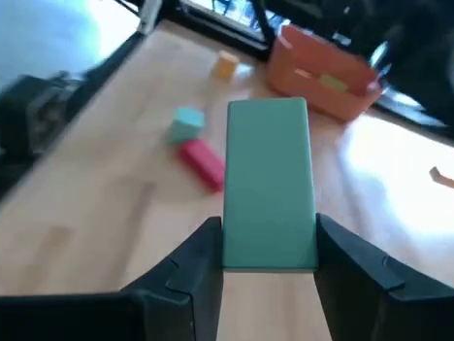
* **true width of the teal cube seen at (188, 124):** 3 cm
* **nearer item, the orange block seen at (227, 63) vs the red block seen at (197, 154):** The red block
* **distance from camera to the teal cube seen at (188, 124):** 32 cm
